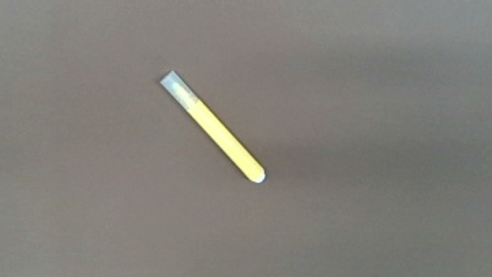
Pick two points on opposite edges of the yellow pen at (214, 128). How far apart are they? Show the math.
Physical span: about 13.5 cm
Edge pixels: (165, 75), (262, 180)
Apparent span = sqrt((262 - 165)^2 + (180 - 75)^2) = 143 px
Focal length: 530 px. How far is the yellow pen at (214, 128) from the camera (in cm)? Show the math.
Depth = focal length * physical span / apparent span = 530 * 13.5 / 143 = 50.0 cm
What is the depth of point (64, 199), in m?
0.502
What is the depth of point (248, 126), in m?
0.484
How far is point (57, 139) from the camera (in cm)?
48.5
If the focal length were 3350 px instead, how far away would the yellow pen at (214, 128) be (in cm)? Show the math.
Depth = focal length * physical span / apparent span = 3350 * 13.5 / 143 = 316.3 cm
